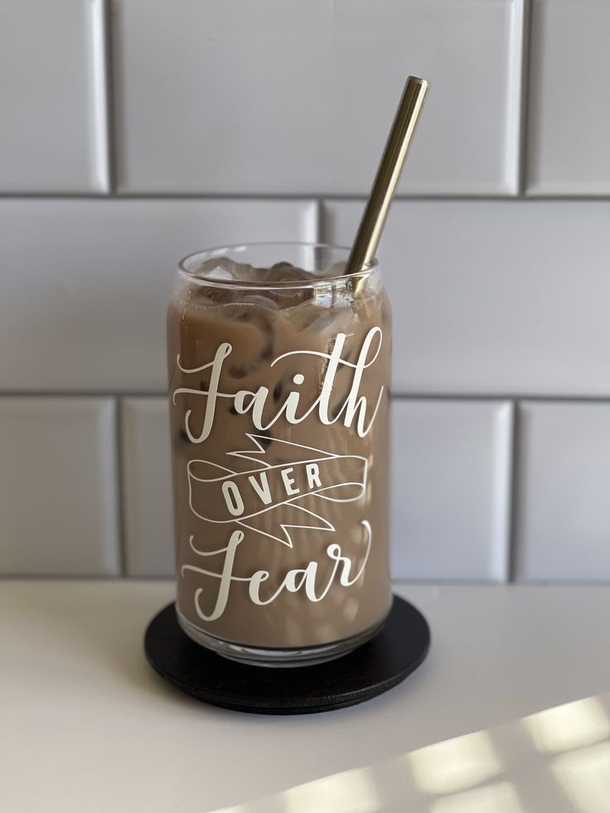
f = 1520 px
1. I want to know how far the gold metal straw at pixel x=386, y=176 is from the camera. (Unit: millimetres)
509mm.
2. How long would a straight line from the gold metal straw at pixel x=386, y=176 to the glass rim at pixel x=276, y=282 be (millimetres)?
52mm.
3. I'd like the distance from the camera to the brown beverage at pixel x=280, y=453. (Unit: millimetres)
512mm.
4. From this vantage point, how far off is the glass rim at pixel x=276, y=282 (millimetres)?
506mm.
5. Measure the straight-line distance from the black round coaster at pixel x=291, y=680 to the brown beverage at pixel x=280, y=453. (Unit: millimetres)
83mm.
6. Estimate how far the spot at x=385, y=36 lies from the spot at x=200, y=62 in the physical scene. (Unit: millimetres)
71mm.
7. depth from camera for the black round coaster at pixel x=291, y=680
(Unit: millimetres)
532mm.
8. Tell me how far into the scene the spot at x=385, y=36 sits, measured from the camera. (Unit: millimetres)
576mm.
